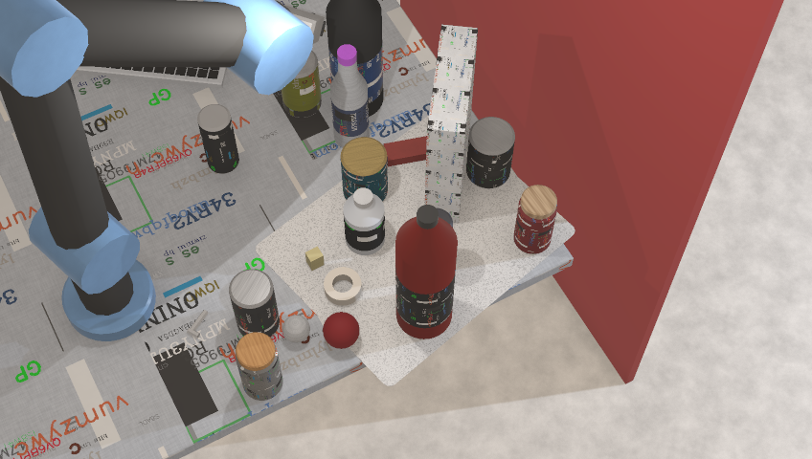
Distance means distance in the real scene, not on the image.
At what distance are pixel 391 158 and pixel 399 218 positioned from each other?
0.11 metres

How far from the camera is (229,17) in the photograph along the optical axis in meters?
1.63

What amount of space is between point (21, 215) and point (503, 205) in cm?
78.9

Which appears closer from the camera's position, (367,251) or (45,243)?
(45,243)

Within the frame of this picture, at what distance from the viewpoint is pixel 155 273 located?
2.07 meters

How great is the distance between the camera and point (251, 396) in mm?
1956

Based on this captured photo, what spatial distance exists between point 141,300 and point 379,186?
0.42 metres

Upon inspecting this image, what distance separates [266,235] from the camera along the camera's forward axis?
82.99 inches

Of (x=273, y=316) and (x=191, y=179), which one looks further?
(x=191, y=179)

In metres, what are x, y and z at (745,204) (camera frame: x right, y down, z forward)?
(0.791, -0.059, 3.027)

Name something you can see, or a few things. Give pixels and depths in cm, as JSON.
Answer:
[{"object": "block", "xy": [406, 151], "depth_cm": 216.5}, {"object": "bottle", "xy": [349, 98], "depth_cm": 206.6}]

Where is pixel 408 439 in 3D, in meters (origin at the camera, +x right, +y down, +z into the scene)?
(0.005, 0.443, 2.738)

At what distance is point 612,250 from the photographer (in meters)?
2.55

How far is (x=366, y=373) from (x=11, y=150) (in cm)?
96.1

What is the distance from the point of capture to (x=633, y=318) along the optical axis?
2600 mm

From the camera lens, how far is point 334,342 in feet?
6.47

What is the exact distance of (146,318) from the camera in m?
2.02

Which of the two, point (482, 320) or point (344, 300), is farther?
point (482, 320)
